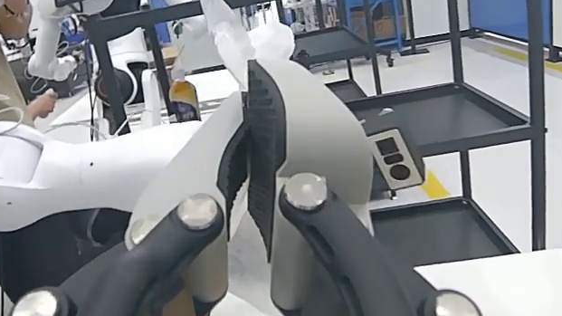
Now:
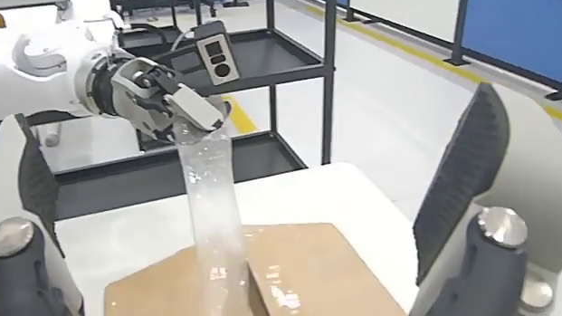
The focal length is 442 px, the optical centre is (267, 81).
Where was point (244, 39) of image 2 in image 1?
[427, 96]
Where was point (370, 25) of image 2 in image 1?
out of view
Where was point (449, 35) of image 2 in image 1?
out of view
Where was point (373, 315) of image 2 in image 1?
out of view
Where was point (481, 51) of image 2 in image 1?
out of view
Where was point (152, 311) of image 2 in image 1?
out of view
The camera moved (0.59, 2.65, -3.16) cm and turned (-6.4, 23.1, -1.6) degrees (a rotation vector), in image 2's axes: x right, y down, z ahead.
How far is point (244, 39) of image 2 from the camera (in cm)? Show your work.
Match in image 1: (427, 96)
Lens distortion: small
Without the rotation = (427, 96) rotated by (6.4, -23.1, 1.6) degrees = (242, 48)
Parallax in y = 48 − 39 = 9 px, too small to triangulate
Estimated depth ≈ 116.4 cm
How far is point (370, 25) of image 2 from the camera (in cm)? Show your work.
Match in image 1: out of view, so can't triangulate
Estimated depth ≈ 373.8 cm
